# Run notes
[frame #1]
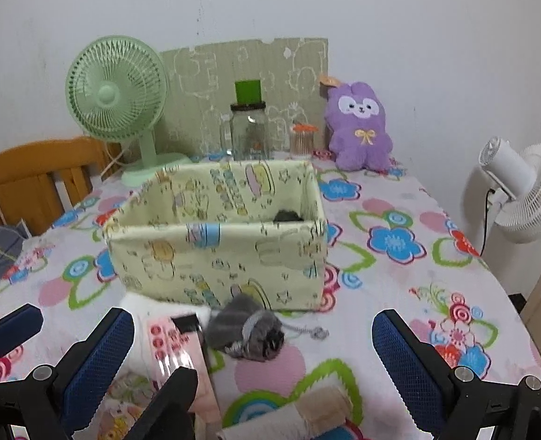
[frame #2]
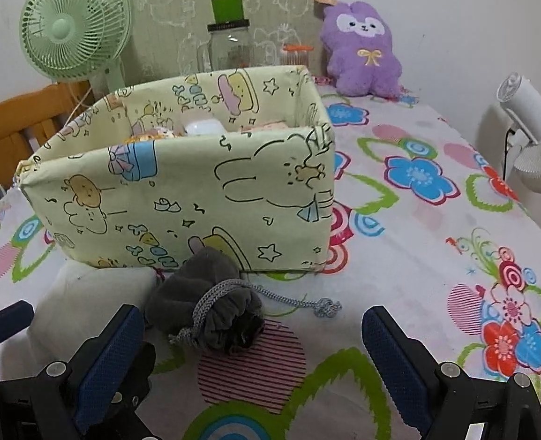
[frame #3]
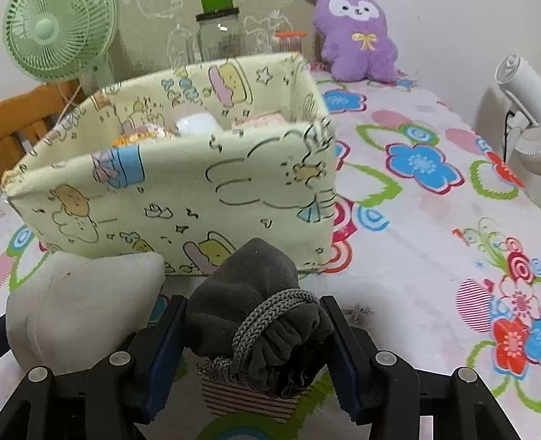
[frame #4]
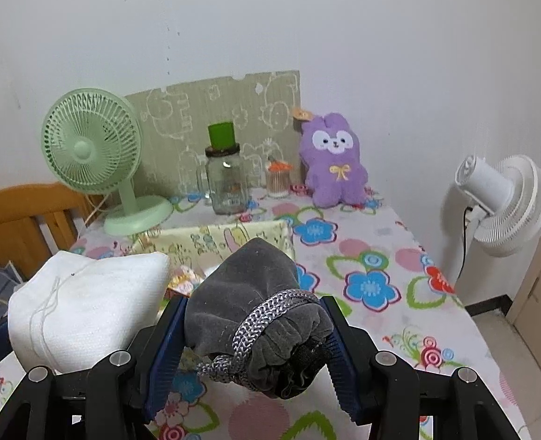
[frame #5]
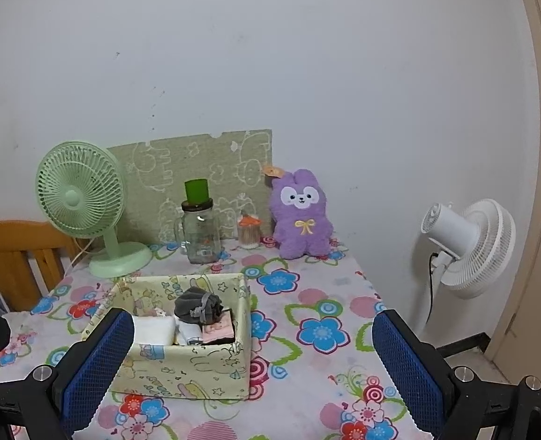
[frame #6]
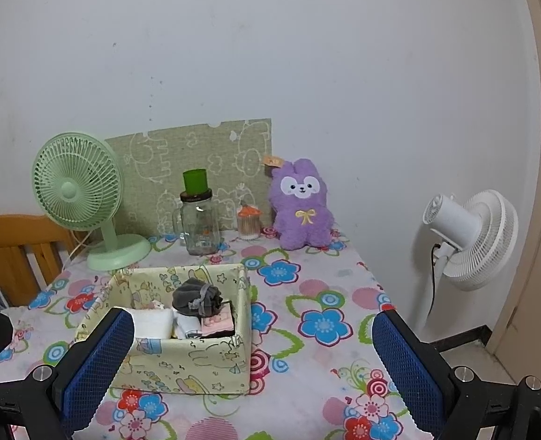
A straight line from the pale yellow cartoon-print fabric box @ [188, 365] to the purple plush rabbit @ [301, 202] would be 441 mm long.
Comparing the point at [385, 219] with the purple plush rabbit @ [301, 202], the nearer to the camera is the purple plush rabbit @ [301, 202].
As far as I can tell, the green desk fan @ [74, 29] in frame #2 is 286 mm from the camera.
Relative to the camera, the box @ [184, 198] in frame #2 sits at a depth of 143 mm.
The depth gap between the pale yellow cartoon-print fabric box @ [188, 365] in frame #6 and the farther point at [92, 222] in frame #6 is 250 mm.
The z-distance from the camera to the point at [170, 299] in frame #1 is 257 mm.
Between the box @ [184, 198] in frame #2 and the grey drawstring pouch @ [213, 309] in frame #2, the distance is 58 mm.
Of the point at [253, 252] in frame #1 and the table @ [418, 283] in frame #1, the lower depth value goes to the point at [253, 252] in frame #1.
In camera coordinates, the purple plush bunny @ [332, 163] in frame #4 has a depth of 576 mm.
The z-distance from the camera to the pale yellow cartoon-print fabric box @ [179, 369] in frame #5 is 271 mm.
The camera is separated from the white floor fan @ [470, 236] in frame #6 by 621 mm.
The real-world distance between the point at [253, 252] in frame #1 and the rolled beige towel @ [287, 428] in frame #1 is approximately 135 mm.
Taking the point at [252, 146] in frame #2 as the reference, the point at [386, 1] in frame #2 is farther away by 316 mm.
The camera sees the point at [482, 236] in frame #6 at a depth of 590 mm.
